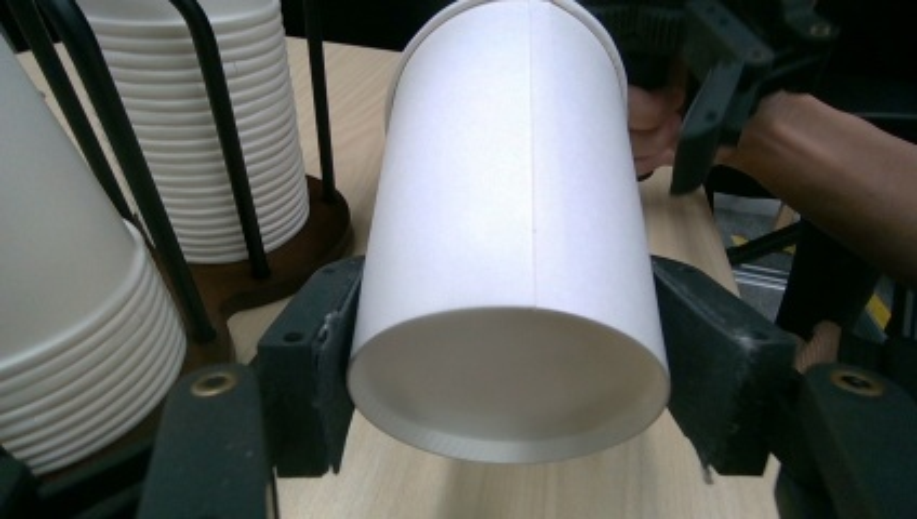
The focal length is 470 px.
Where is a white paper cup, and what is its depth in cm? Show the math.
Pixel: (507, 373)
Edges: (373, 231), (643, 231)
Apparent size = 643 - 373 = 270 px
Actual size ~ 4.6 cm
Depth = focal length * actual size / apparent size = 470 * 4.6 / 270 = 8.0 cm
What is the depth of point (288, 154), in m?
0.207
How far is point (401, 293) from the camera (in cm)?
6.8
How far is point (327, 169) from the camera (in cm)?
24.3
